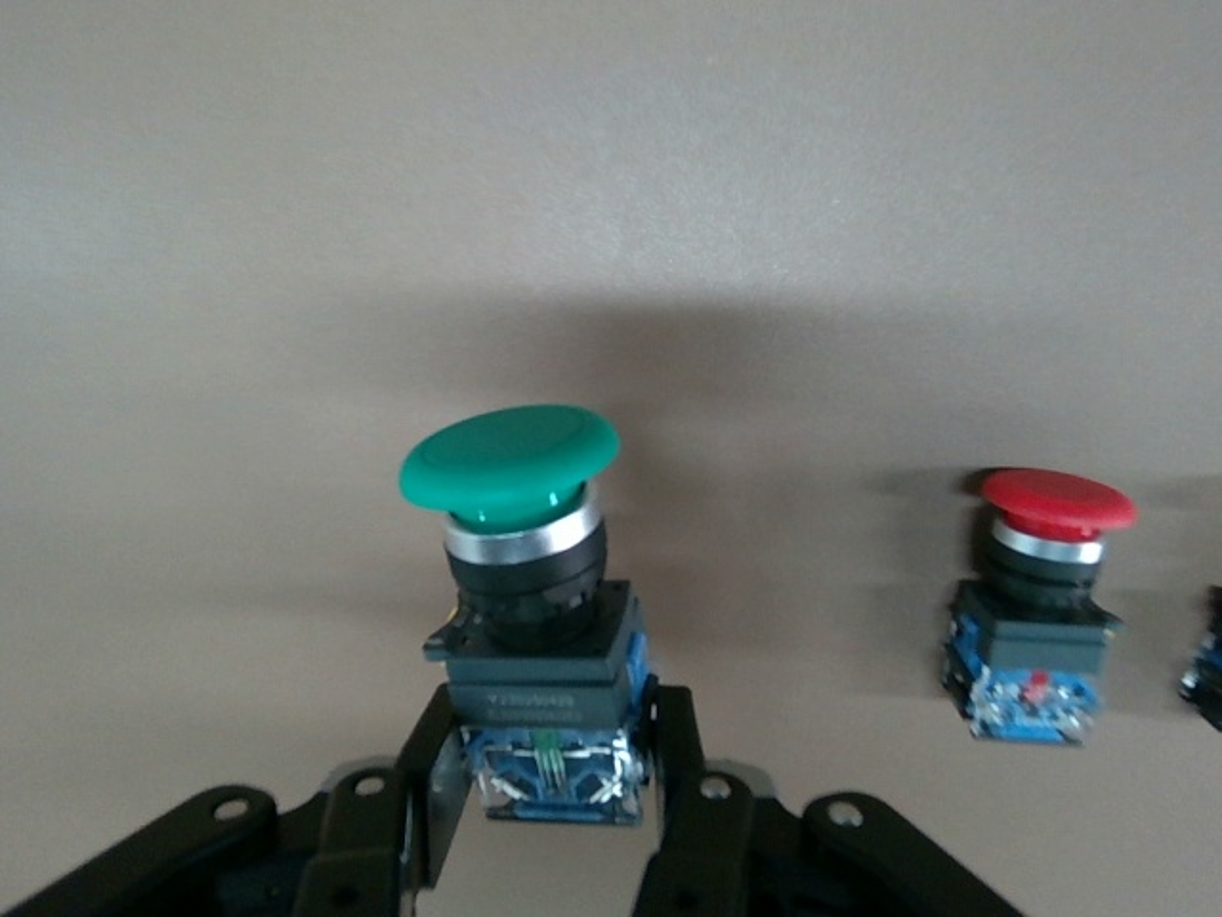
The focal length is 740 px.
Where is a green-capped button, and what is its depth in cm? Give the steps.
Pixel: (506, 469)
Endpoints: (401, 491), (617, 448)
Span in the image = √((617 − 401)² + (491 − 448)²) = 220 px
Actual span ≈ 3.8 cm
Depth = focal length × actual span ÷ span in the image = 740 × 3.8 ÷ 220 = 12.8 cm
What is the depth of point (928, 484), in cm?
23.4
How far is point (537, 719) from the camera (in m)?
0.139
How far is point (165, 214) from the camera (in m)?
0.234
